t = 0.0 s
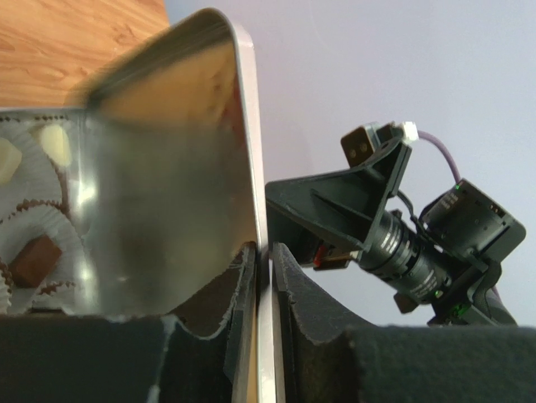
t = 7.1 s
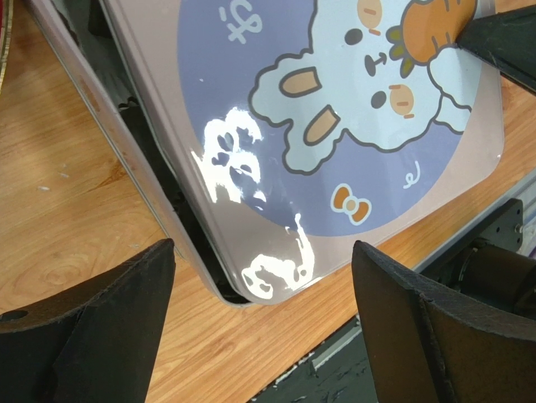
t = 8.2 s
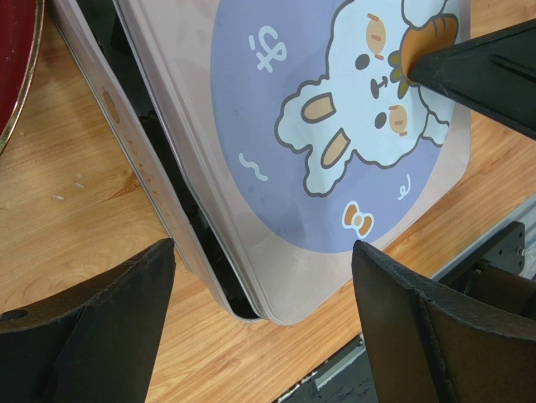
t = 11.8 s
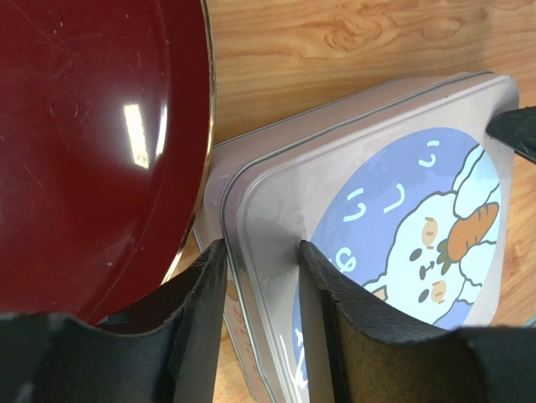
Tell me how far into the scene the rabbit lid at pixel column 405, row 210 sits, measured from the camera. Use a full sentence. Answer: The distance from the camera to the rabbit lid at pixel column 405, row 210 is 18.1 centimeters.
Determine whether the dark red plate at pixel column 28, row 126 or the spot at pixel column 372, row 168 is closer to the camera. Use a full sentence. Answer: In the depth comparison of the dark red plate at pixel column 28, row 126 and the spot at pixel column 372, row 168, the closer one is the dark red plate at pixel column 28, row 126.
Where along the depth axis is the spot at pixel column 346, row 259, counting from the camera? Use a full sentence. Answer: Seen from the camera, the spot at pixel column 346, row 259 lies at a depth of 16.5 centimeters.
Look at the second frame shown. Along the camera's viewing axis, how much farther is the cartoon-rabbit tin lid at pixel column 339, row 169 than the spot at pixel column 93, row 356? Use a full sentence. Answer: The extra depth of the cartoon-rabbit tin lid at pixel column 339, row 169 over the spot at pixel column 93, row 356 is 9.3 centimeters.
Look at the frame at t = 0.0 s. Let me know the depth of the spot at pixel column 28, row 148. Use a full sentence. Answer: The image puts the spot at pixel column 28, row 148 at a depth of 24.8 centimeters.
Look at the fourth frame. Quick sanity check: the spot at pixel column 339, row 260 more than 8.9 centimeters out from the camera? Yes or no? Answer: Yes
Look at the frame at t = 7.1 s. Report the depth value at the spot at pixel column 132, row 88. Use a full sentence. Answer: From the look of it, the spot at pixel column 132, row 88 is 13.5 centimeters from the camera.
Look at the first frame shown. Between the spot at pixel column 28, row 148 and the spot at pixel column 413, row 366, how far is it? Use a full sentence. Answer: A string stretched from the spot at pixel column 413, row 366 to the spot at pixel column 28, row 148 would measure 28.6 centimeters.
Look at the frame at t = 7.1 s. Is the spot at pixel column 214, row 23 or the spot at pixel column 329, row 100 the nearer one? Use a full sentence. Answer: Out of the spot at pixel column 214, row 23 and the spot at pixel column 329, row 100, closest to the camera is the spot at pixel column 214, row 23.
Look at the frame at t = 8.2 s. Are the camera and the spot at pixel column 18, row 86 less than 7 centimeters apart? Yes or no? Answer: No
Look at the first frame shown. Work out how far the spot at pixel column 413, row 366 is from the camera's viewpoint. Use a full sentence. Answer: The z-distance from the camera to the spot at pixel column 413, row 366 is 3.1 centimeters.
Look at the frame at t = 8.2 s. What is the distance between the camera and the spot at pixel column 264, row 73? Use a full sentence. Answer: The spot at pixel column 264, row 73 sits 14.0 centimeters from the camera.
